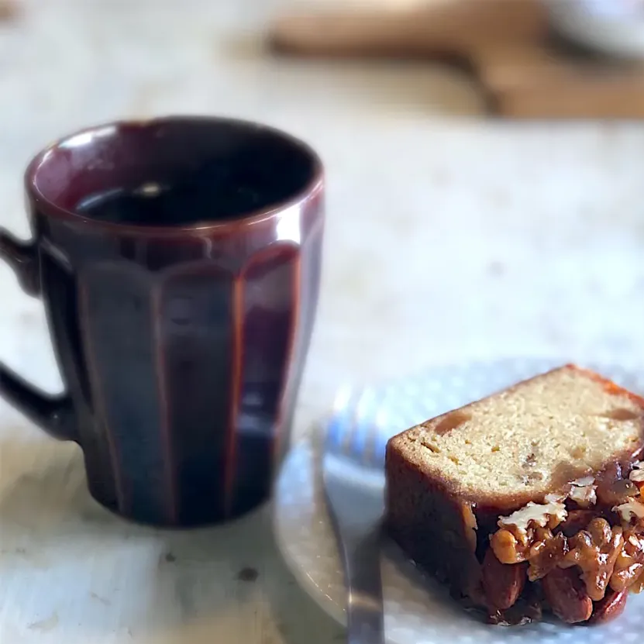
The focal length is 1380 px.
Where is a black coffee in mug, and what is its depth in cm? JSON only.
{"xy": [203, 192], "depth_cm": 42.5}
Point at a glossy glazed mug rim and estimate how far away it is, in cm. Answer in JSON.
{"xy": [173, 230], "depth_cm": 35.8}
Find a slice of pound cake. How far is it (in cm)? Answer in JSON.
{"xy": [548, 495], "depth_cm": 36.5}
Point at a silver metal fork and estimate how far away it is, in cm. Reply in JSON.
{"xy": [359, 547], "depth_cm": 37.7}
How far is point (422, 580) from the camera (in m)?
0.372
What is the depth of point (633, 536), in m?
0.360
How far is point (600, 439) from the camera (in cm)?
39.0
